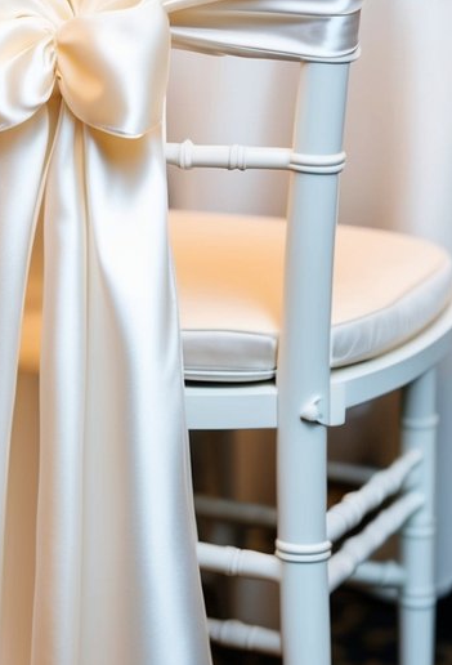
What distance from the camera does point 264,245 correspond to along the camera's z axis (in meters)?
1.70

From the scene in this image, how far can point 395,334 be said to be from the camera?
62.6 inches

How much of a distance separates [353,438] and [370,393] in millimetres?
551

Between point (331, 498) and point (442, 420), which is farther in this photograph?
point (331, 498)

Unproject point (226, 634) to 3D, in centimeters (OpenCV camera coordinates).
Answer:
(0, 28, 161)

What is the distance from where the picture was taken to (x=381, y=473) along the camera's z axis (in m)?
1.73

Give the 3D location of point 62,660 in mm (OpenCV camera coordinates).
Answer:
(-139, 277, 1444)

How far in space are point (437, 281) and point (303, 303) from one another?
0.27 metres

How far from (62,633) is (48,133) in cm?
43

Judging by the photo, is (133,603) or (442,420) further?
(442,420)

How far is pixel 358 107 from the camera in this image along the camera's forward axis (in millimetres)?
1958

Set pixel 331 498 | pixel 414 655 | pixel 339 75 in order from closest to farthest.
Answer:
pixel 339 75, pixel 414 655, pixel 331 498

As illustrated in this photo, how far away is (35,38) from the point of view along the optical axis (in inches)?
54.5

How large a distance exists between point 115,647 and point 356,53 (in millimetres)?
549

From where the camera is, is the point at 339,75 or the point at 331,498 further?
the point at 331,498

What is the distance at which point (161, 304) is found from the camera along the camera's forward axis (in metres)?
1.42

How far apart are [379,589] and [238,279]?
2.13ft

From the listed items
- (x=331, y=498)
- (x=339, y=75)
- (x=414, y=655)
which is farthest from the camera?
(x=331, y=498)

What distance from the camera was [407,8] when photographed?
74.1 inches

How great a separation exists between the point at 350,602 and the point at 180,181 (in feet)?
2.18

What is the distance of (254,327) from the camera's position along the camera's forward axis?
1479 mm

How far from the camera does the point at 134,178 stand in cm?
142

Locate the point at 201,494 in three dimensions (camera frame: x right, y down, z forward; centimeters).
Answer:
(-3, 20, 211)
